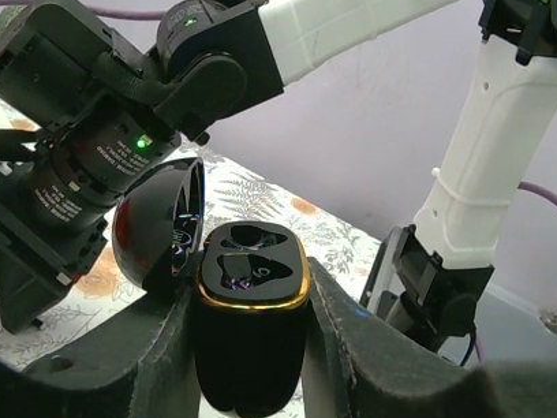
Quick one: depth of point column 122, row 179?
approximately 33.0 centimeters
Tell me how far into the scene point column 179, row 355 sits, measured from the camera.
approximately 7.9 centimeters
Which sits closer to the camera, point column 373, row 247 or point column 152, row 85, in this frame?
point column 152, row 85
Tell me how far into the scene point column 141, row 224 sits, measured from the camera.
approximately 10.8 centimeters
